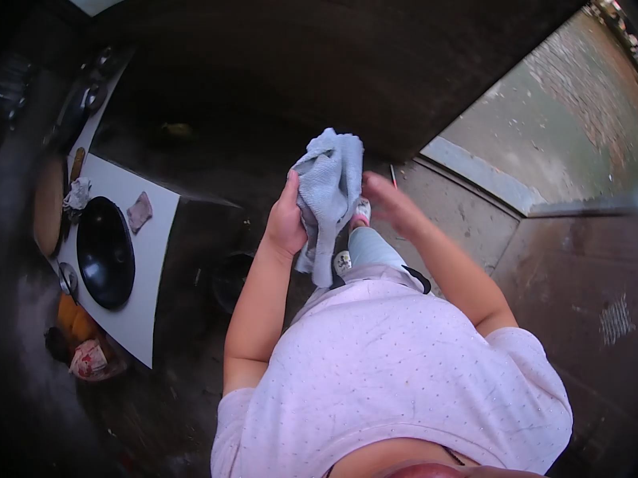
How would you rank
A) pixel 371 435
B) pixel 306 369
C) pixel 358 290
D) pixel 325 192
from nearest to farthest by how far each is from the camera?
1. pixel 371 435
2. pixel 306 369
3. pixel 325 192
4. pixel 358 290

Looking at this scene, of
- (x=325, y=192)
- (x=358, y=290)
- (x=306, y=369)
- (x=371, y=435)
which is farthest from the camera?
(x=358, y=290)

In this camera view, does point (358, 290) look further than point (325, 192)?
Yes

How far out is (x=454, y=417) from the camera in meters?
0.14

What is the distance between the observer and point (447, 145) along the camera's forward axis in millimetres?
1253

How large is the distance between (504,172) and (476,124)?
373mm

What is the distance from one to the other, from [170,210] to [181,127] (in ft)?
2.85

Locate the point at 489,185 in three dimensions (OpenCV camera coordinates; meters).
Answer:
(1.057, -0.329, 1.223)

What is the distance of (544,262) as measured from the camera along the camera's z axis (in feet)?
2.64

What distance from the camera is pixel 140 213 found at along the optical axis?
0.64m

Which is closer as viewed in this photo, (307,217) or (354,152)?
(307,217)

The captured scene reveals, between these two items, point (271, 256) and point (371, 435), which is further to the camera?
point (271, 256)

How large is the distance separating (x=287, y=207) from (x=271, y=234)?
0.04m

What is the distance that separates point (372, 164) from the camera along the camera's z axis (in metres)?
1.24

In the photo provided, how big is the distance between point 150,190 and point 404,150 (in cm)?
110.9

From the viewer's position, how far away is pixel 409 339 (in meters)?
0.21

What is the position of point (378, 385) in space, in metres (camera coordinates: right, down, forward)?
(0.051, 0.131, 0.184)

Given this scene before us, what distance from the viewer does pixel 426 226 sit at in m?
0.35

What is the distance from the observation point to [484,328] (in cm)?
27.5

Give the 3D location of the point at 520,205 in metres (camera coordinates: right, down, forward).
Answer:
(1.333, -0.217, 1.200)

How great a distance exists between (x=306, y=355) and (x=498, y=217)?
1.53 meters

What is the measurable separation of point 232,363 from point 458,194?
4.642ft

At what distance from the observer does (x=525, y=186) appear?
1226mm
